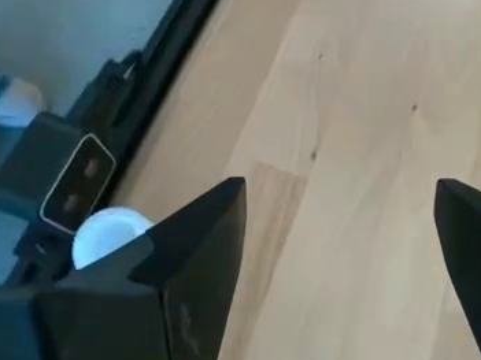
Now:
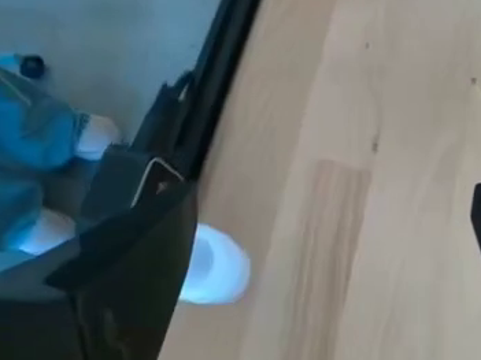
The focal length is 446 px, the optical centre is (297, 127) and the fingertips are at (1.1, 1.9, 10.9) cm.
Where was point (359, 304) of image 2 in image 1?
[278, 308]
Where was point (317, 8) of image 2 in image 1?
[277, 12]
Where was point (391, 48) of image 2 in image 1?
[343, 64]
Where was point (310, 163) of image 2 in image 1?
[248, 163]
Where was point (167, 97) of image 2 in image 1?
[112, 73]
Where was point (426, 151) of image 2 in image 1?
[363, 167]
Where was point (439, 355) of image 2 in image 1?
out of view
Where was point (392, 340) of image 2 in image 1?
[306, 344]
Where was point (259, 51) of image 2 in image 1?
[213, 44]
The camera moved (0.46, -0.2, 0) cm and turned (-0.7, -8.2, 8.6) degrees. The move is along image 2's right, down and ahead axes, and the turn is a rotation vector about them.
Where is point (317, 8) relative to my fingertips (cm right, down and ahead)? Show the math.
Match in image 1: (277, 12)
Lens distortion: small
Without the rotation = (277, 12) rotated by (0.7, 8.2, -8.6) degrees = (323, 6)
Parallax in x = 323 - 317 = 6 px, too small to triangulate
Depth by eye ≈ 30.5 cm
Right of the camera = (x - centre x) * depth / focal length = (317 - 297) * 30.5 / 446 = 1.4 cm
Down from the camera = (y - centre y) * depth / focal length = (8 - 127) * 30.5 / 446 = -8.1 cm
From the fingertips = (right, down, depth) - fingertips = (1.4, -8.1, 30.5) - (1.1, 1.9, 10.9) = (0.3, -10.0, 19.6) cm
Would the fingertips close on that exact spot? no
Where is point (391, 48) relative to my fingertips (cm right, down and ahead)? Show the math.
Match in image 1: (343, 64)
Lens distortion: small
Without the rotation = (343, 64) rotated by (0.7, 8.2, -8.6) degrees = (398, 46)
Parallax in x = 398 - 391 = 7 px, too small to triangulate
Depth by eye ≈ 28.9 cm
Right of the camera = (x - centre x) * depth / focal length = (391 - 297) * 28.9 / 446 = 6.1 cm
Down from the camera = (y - centre y) * depth / focal length = (48 - 127) * 28.9 / 446 = -5.1 cm
From the fingertips = (right, down, depth) - fingertips = (6.1, -5.1, 28.9) - (1.1, 1.9, 10.9) = (5.0, -7.0, 18.0) cm
Would the fingertips close on that exact spot? no
